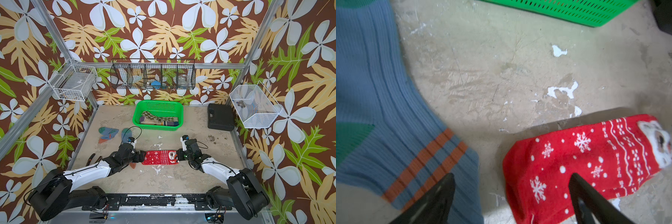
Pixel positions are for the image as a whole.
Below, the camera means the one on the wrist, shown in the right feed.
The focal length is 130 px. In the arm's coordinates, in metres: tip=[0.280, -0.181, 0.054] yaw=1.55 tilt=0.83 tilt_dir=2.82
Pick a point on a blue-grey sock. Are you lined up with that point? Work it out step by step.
Blue-grey sock: at (384, 116)
Going straight down, the gripper lands at: (501, 173)
Offset right in the image ~ -0.108 m
Offset up in the image ~ 0.049 m
Image right, in the arm's axes = (cos(yaw), sin(yaw)) = (cos(1.55), sin(1.55)) = (0.021, 1.000)
Image up, in the arm's axes = (-sin(yaw), cos(yaw)) = (-1.000, 0.021)
Move = offset right * image right + offset up * image up = -0.108 * (0.021, 1.000) + 0.049 * (-1.000, 0.021) = (-0.051, -0.107) m
New position = tip + move = (0.280, -0.181) + (-0.051, -0.107) = (0.229, -0.288) m
Length of the move = sqrt((-0.051)**2 + (-0.107)**2) = 0.119 m
Lined up (within 0.02 m)? 0.119 >= 0.02, so no
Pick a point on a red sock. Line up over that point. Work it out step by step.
Red sock: at (588, 164)
Going straight down, the gripper lands at: (501, 173)
Offset right in the image ~ 0.100 m
Offset up in the image ~ 0.006 m
Image right, in the arm's axes = (cos(yaw), sin(yaw)) = (cos(1.55), sin(1.55)) = (0.021, 1.000)
Image up, in the arm's axes = (-sin(yaw), cos(yaw)) = (-1.000, 0.021)
Move = offset right * image right + offset up * image up = 0.100 * (0.021, 1.000) + 0.006 * (-1.000, 0.021) = (-0.004, 0.100) m
New position = tip + move = (0.280, -0.181) + (-0.004, 0.100) = (0.276, -0.081) m
Length of the move = sqrt((-0.004)**2 + 0.100**2) = 0.100 m
Lined up before the move (within 0.02 m)? 0.100 >= 0.02, so no
